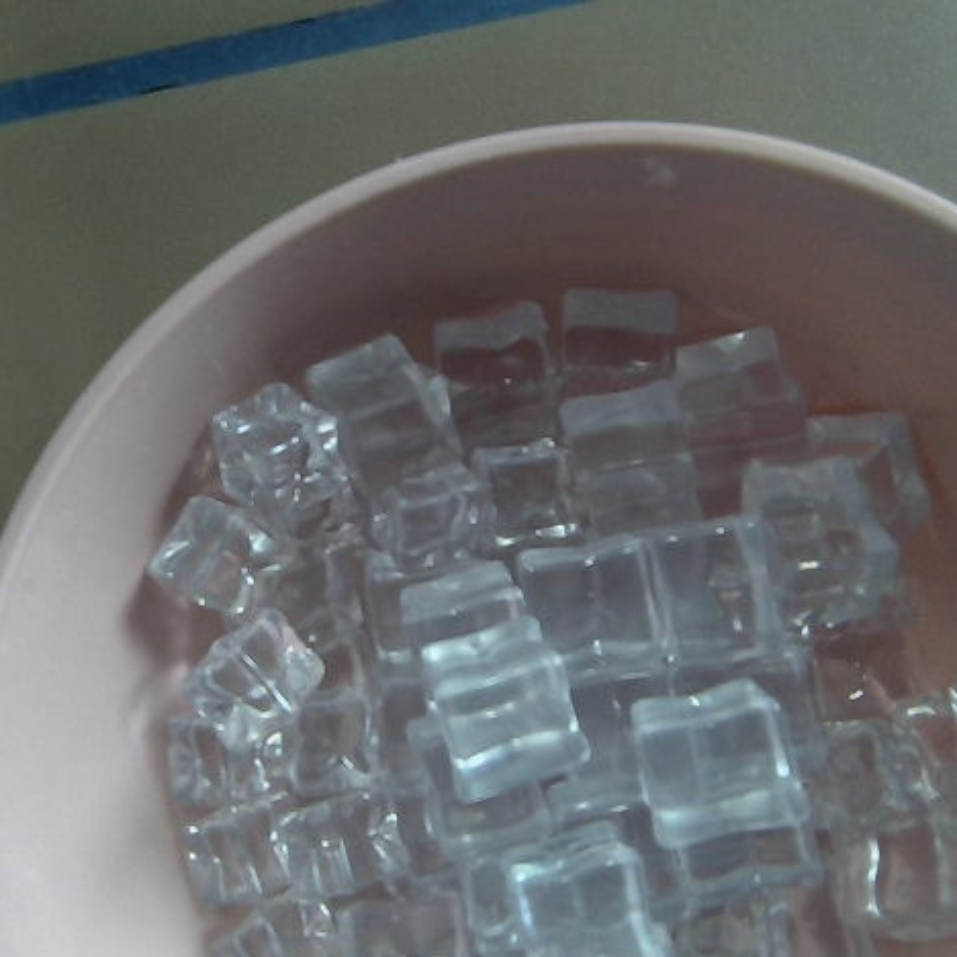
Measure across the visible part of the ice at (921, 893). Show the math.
True size: about 2.3 cm
Edge pixels: (908, 826), (931, 938)
Size in pixels = sqrt((931 - 908)^2 + (938 - 826)^2) = 114 px
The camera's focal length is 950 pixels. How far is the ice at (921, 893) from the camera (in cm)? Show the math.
Distance = focal length * true size / size in pixels = 950 * 2.3 / 114 = 19.2 cm
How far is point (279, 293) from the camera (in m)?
0.154
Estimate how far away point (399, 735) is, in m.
0.189
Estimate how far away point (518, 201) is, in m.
0.154
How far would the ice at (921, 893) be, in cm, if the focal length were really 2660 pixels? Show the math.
Distance = focal length * true size / size in pixels = 2660 * 2.3 / 114 = 53.7 cm
